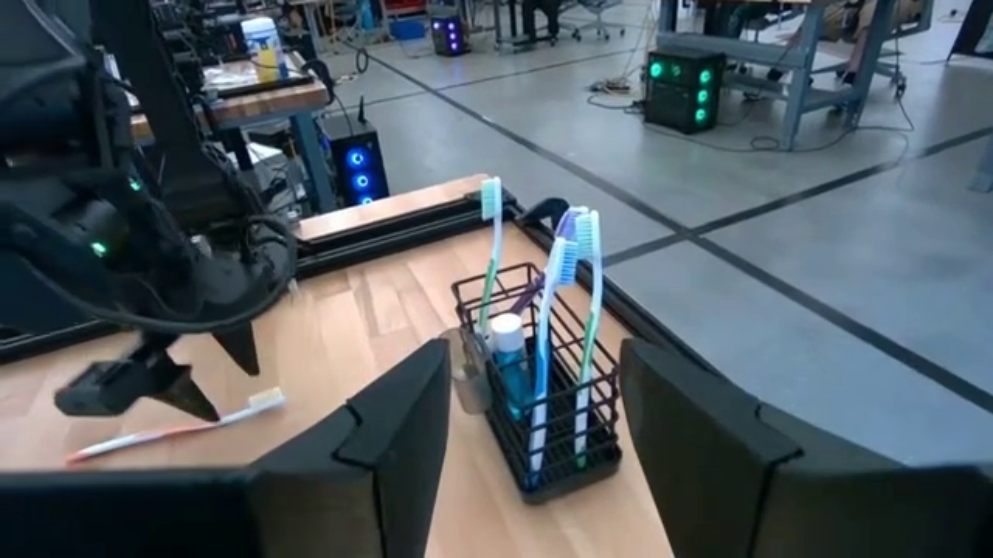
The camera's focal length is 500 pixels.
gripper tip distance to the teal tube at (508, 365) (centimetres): 26
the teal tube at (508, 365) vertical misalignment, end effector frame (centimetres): 14 down
